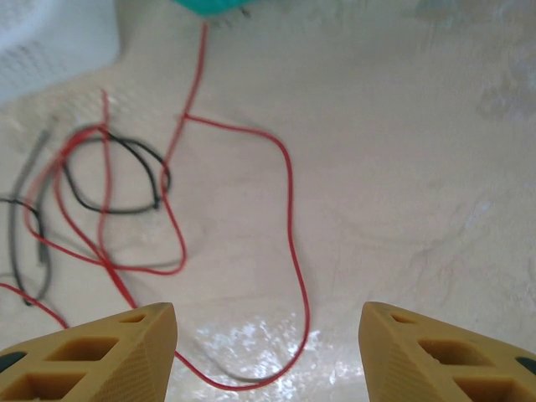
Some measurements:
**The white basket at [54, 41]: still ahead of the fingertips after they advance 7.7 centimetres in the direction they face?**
Yes

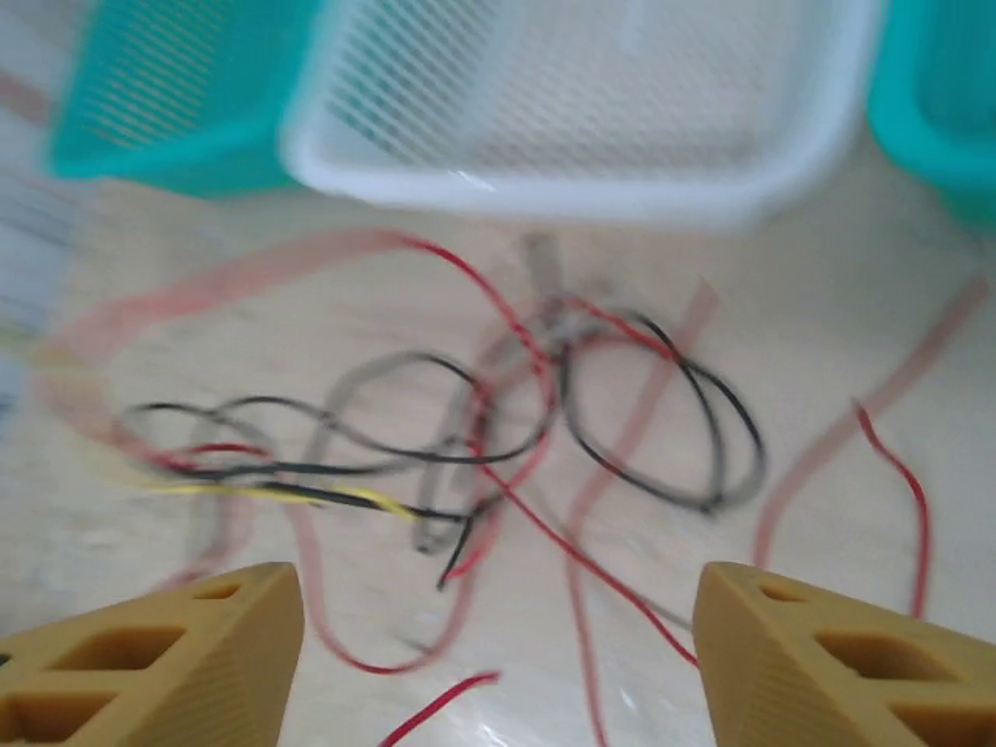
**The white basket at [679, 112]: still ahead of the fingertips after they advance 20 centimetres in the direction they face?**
Yes

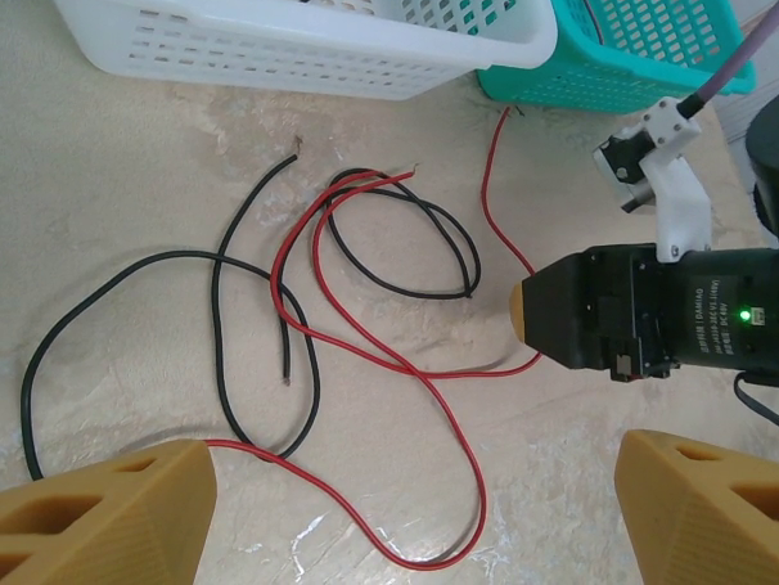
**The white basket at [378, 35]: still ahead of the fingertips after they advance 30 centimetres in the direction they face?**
No

